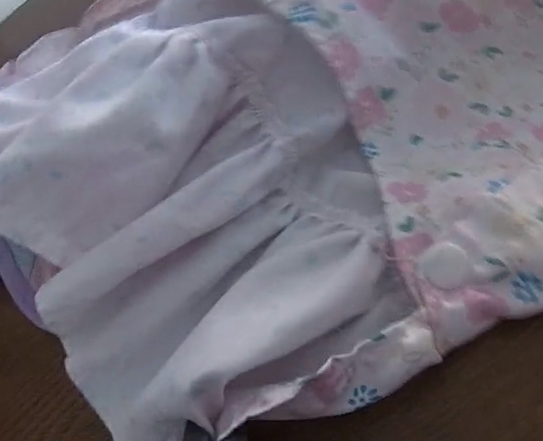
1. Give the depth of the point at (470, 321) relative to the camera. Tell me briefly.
Close to 15.9 cm.
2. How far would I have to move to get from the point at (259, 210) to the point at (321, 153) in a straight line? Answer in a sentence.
My estimate is 3.2 cm.
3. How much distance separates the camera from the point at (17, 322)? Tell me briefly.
Somewhere near 24.9 cm.
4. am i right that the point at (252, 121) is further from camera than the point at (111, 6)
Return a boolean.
false
